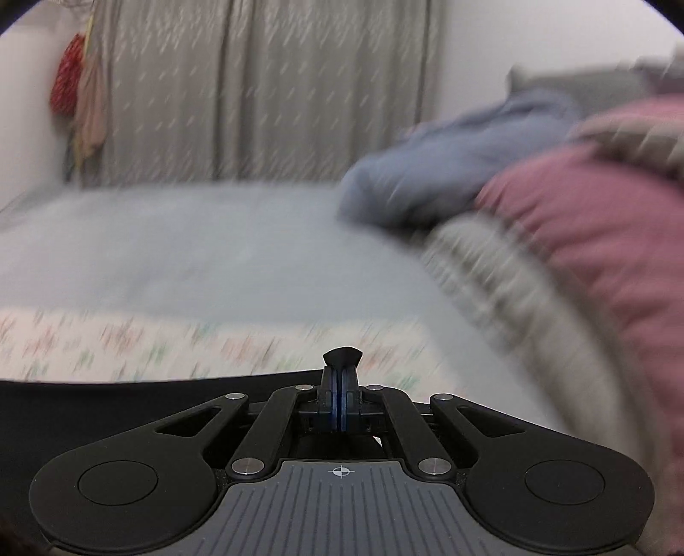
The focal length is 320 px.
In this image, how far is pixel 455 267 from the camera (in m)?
0.413

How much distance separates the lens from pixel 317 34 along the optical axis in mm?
1300

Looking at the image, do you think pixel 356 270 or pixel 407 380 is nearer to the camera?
pixel 407 380

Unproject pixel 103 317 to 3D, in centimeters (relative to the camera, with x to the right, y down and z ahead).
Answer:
(-26.6, 2.4, 27.7)

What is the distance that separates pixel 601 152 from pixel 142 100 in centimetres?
203.0

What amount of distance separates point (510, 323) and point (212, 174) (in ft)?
5.679

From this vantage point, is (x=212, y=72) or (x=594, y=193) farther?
(x=212, y=72)

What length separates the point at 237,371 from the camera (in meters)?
0.253

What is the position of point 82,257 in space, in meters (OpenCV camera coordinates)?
(-0.440, -0.063, 0.397)

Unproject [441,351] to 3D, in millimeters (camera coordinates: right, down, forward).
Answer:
(96, 56, 307)

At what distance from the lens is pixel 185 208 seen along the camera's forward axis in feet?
2.162

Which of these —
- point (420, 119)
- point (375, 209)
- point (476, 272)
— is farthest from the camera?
point (420, 119)

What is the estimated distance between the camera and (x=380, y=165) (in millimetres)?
567

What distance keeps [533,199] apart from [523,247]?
56 mm

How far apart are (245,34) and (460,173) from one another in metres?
1.559

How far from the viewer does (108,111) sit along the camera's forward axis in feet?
4.157

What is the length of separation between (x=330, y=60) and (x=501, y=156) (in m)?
1.397

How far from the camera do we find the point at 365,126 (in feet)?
5.248

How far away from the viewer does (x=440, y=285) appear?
43.4cm

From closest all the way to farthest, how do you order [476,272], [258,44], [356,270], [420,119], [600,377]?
[600,377] < [476,272] < [356,270] < [258,44] < [420,119]

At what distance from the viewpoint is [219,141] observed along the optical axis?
1507 mm

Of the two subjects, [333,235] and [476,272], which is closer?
[476,272]

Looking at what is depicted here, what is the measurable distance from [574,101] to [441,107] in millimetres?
1036
